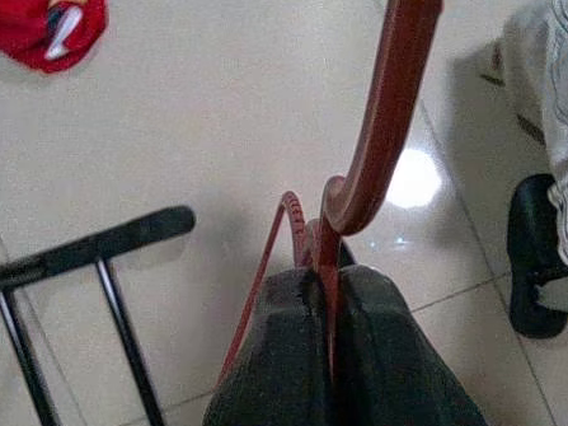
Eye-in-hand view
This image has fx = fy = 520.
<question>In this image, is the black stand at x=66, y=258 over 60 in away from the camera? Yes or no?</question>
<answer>No.</answer>
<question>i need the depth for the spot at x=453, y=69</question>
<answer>Depth: 24.0 in.</answer>
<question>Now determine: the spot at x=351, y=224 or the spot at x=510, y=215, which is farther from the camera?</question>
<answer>Farther: the spot at x=510, y=215</answer>
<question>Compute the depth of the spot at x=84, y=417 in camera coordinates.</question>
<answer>The depth is 26.7 in.</answer>
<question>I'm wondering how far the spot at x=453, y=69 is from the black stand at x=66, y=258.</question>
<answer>Roughly 20.7 in in a straight line.</answer>
